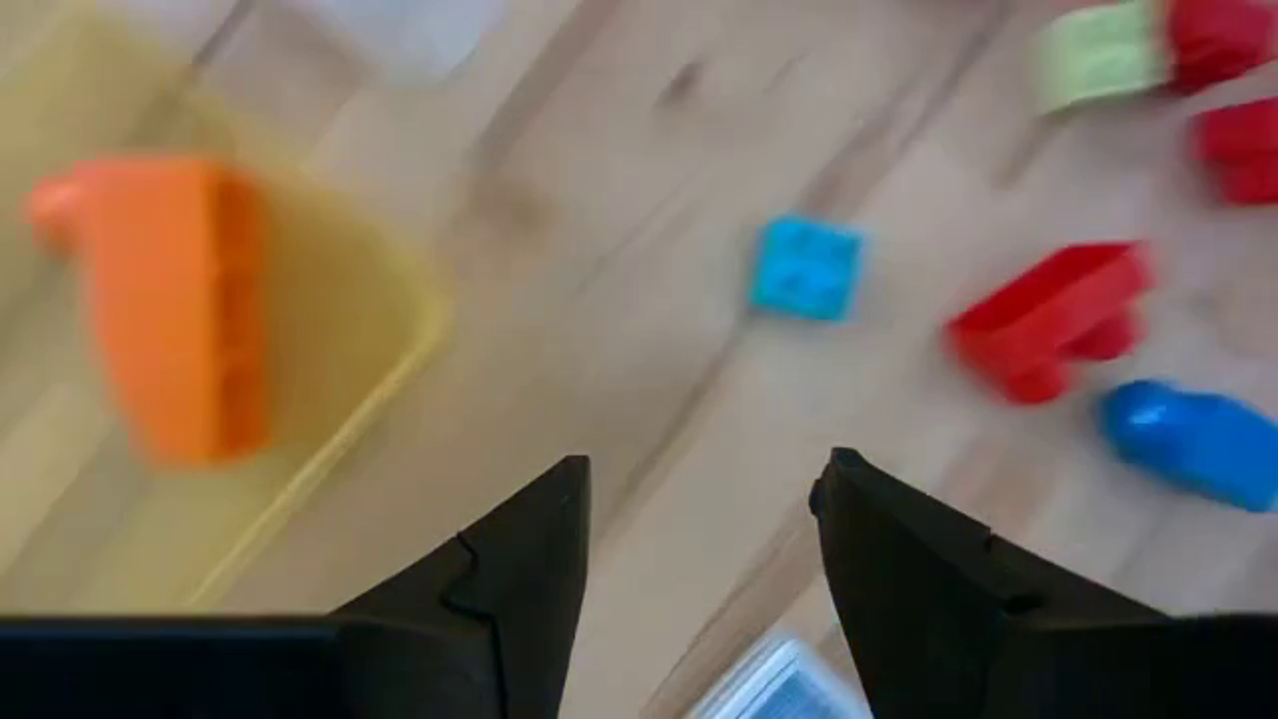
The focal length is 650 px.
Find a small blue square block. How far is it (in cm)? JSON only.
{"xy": [809, 250], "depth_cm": 22.7}
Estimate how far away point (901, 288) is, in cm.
25.2
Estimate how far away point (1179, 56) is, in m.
0.234
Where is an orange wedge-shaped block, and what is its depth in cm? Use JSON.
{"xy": [152, 216], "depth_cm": 19.2}
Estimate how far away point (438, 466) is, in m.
0.240
